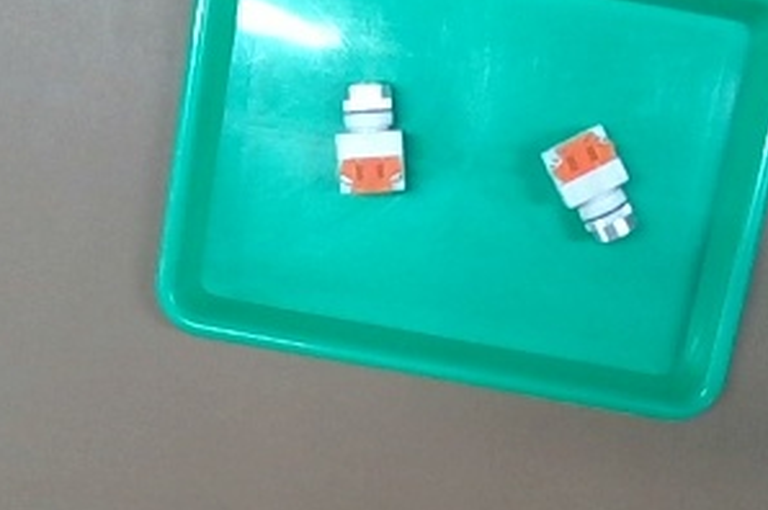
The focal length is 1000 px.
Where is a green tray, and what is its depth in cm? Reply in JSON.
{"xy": [511, 45], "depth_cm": 57.4}
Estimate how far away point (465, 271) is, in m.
0.600
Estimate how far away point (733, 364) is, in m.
0.606
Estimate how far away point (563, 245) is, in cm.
59.5
